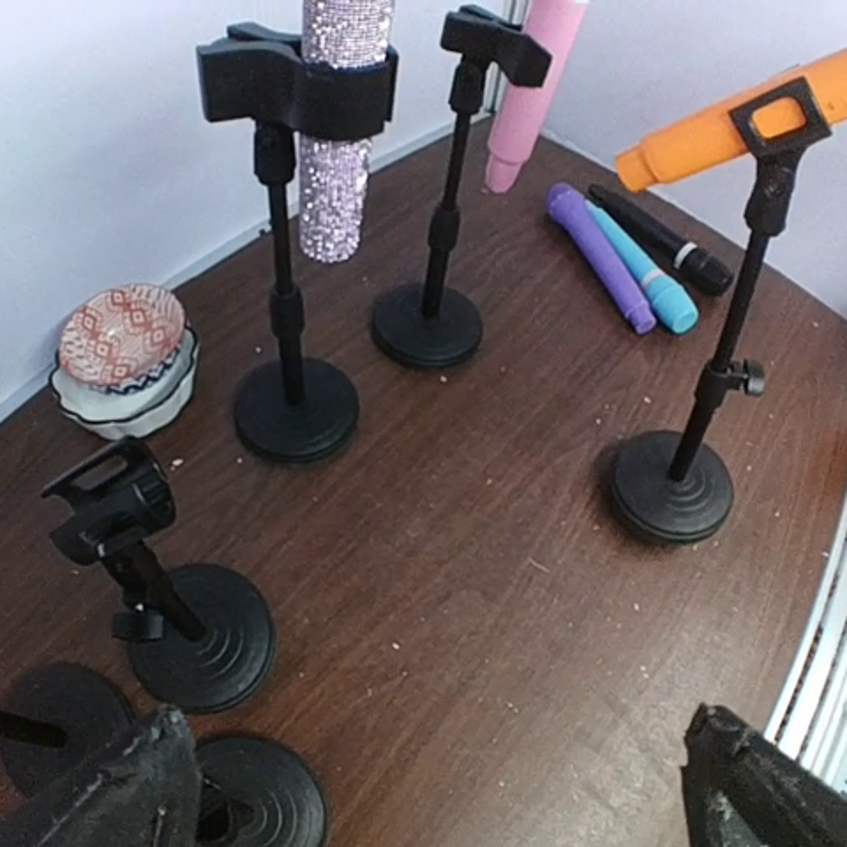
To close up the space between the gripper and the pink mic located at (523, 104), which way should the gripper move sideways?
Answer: right
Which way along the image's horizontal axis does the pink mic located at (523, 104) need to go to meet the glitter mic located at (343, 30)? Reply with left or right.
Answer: left
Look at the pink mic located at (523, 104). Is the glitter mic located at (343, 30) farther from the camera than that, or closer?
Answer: closer
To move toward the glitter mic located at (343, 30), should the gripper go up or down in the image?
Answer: up
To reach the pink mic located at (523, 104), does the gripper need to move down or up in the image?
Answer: up
